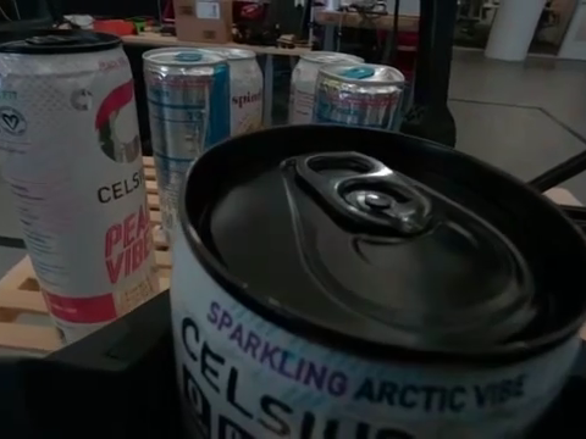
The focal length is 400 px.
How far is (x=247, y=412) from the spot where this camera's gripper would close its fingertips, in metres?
0.057

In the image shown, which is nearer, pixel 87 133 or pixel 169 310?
pixel 169 310

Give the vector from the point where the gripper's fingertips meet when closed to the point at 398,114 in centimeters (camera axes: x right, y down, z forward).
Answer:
(5.3, -8.3, 12.5)

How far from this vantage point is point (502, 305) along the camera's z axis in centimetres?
6.3

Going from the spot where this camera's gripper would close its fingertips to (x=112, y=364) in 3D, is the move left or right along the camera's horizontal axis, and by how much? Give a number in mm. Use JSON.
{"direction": "left", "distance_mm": 35}

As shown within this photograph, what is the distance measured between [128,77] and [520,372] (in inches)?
6.43

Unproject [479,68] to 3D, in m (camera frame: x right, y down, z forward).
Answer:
(2.578, -2.091, 5.486)

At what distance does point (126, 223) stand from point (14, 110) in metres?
0.059

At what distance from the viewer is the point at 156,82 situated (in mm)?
230

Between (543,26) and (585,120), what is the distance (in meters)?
2.428

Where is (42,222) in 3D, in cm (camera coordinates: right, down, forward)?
(-10.4, 0.1, 16.2)

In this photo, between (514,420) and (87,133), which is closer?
(514,420)

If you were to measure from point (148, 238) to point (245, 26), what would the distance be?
286.8cm

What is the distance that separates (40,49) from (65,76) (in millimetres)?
10

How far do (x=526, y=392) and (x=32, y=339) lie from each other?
248 mm

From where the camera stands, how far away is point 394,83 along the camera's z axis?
0.738 feet

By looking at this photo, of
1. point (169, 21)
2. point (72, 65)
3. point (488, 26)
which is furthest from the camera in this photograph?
point (488, 26)

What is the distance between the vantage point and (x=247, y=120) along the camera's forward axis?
32.8 centimetres

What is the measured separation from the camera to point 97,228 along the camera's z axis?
0.541 feet

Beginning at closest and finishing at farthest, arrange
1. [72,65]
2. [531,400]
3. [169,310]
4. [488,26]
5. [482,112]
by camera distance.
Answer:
1. [531,400]
2. [169,310]
3. [72,65]
4. [482,112]
5. [488,26]

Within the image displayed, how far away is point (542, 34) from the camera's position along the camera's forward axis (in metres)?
5.702

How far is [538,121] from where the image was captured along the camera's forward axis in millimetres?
4063

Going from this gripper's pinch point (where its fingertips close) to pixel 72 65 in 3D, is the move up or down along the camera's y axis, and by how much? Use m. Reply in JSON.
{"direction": "up", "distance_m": 0.073}

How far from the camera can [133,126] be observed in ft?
0.539

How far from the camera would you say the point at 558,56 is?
19.204 feet

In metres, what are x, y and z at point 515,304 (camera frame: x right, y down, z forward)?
(0.036, 0.014, 0.064)
